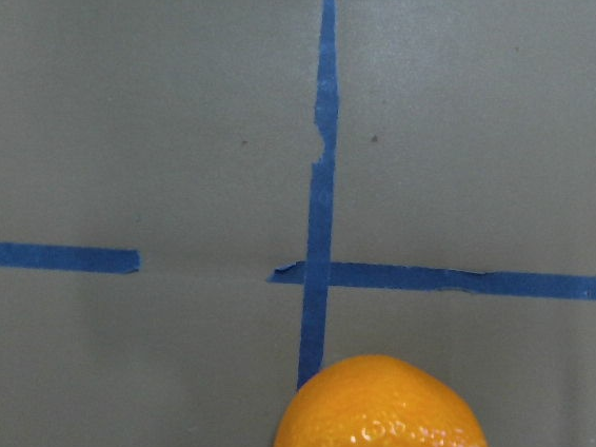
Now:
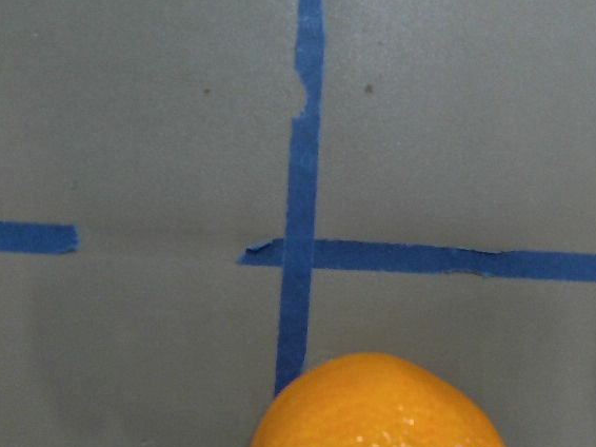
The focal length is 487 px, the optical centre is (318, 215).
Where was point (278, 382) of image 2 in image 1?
[300, 379]
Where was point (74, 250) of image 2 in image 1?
[137, 270]
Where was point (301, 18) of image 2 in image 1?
[320, 83]
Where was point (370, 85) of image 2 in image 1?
[376, 136]
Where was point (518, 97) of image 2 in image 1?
[499, 144]
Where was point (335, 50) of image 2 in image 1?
[347, 108]
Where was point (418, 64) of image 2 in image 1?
[415, 119]
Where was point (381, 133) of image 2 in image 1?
[385, 175]
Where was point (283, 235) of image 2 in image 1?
[305, 258]
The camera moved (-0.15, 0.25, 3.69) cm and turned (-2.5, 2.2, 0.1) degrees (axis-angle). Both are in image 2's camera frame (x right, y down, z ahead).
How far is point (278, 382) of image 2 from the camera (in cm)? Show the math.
In image 1: (300, 379)
Lens distortion: small
With the camera's turn undone = (300, 379) rotated by (2.5, -2.2, -0.1) degrees = (282, 356)
Parallax in y = 356 - 382 = -26 px
Pixels from centre = 356 - 215 = 141 px
Depth = (focal length * move down - pixels from centre * move ahead) / parallax = (487 * 0.25 - 141 * 3.69) / (-26) = (121.75 - 520.29) / (-26) = -398.54 / (-26) = 15.3 cm
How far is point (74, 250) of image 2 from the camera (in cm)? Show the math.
In image 1: (137, 270)
Lens distortion: small
With the camera's turn undone = (137, 270) rotated by (2.5, -2.2, -0.1) degrees = (116, 250)
Parallax in x = 116 - 74 = 42 px
Pixels from centre = 116 - 318 = -202 px
Depth = (focal length * move right - pixels from centre * move ahead) / parallax = (487 * (-0.15) - (-202) * 3.69) / 42 = (-73.05 - (-745.38)) / 42 = 672.33 / 42 = 16.0 cm
